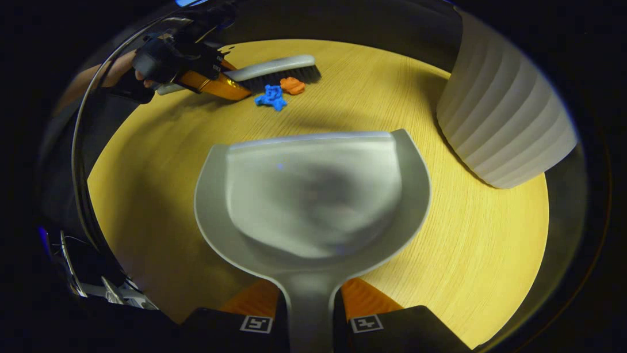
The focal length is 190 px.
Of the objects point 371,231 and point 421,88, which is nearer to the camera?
point 371,231

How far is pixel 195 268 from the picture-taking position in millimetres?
147

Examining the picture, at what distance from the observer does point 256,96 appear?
0.259 metres

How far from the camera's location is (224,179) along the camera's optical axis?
17.4 centimetres

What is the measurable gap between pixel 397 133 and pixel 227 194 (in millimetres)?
185

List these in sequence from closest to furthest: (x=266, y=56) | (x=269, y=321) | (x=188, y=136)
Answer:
(x=269, y=321) → (x=188, y=136) → (x=266, y=56)

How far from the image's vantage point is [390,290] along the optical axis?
12.7cm

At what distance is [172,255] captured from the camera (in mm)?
153

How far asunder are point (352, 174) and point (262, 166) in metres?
0.089

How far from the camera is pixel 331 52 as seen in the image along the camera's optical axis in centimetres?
32.4

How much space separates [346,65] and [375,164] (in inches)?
10.10

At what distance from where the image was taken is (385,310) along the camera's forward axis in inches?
2.63

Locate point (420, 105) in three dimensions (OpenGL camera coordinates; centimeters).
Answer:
(16.3, 12.7, -22.8)

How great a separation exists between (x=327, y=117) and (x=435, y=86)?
24.5cm

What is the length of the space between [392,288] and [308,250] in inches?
3.61

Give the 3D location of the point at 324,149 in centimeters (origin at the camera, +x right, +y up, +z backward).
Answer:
(1.1, 3.0, -17.9)

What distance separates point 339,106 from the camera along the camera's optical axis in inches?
9.12

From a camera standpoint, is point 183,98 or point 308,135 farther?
point 183,98

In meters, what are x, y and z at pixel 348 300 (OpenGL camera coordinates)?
(0.021, -0.079, -0.080)

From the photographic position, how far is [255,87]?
9.69 inches

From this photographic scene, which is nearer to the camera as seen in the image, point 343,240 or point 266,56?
point 343,240

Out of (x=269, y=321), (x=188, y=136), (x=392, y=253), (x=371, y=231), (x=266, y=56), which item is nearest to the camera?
(x=269, y=321)

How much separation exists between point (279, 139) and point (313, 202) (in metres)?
0.081
